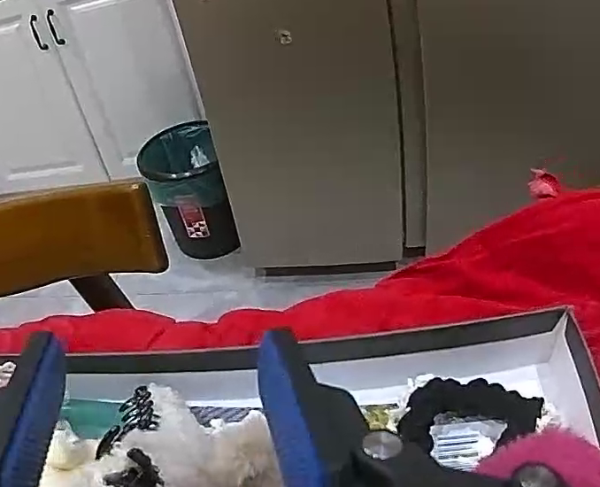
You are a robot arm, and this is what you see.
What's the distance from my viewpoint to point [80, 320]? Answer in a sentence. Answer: Point [80, 320] sits 0.32 m from the camera.
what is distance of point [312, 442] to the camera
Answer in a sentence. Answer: The image puts point [312, 442] at a depth of 0.09 m.
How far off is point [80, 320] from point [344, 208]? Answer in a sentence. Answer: Between point [344, 208] and point [80, 320], the distance is 0.94 m.
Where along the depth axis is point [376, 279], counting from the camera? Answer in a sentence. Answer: Measured from the camera, point [376, 279] is 1.34 m away.
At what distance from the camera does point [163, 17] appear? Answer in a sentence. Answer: The distance from the camera to point [163, 17] is 1.31 m.
